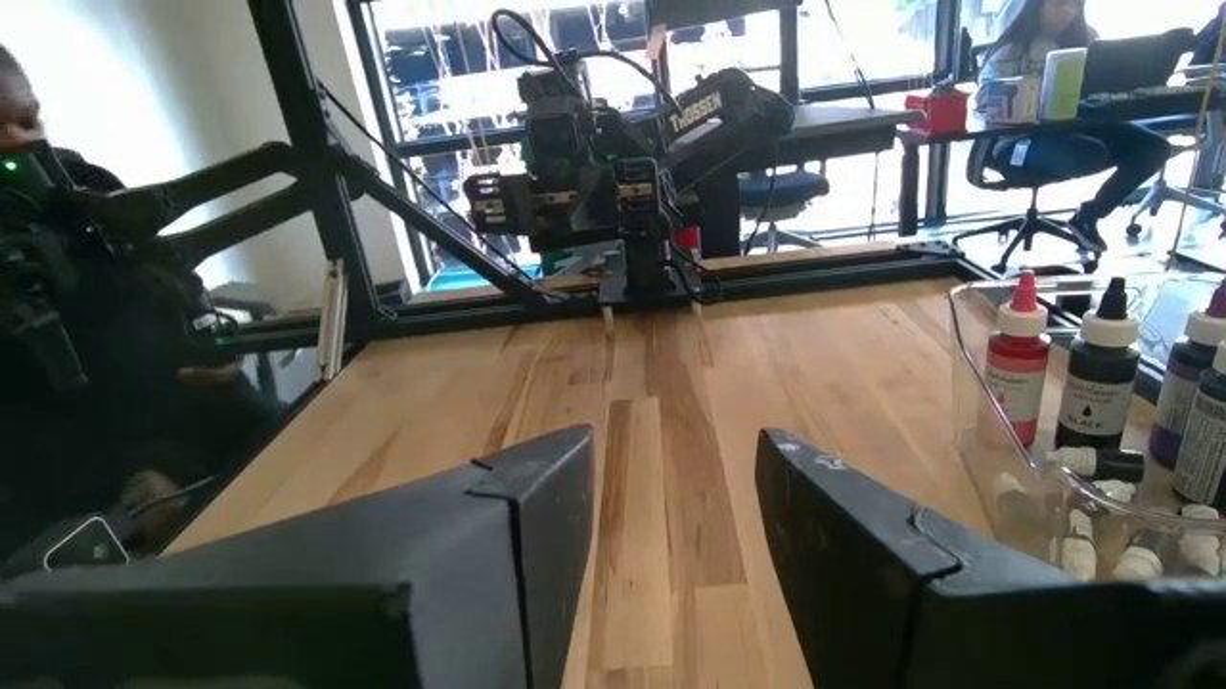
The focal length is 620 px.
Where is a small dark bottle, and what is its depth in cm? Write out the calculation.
Location: (1104, 356)
Edge pixels: (1088, 447), (1120, 277)
Apparent span = √((1120 - 1088)² + (447 - 277)²) = 173 px
Physical span ≈ 10.6 cm
Distance = focal length × physical span / apparent span = 620 × 10.6 / 173 = 38.0 cm
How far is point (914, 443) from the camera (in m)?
0.444
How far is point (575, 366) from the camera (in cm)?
63.7
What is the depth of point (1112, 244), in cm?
303.3
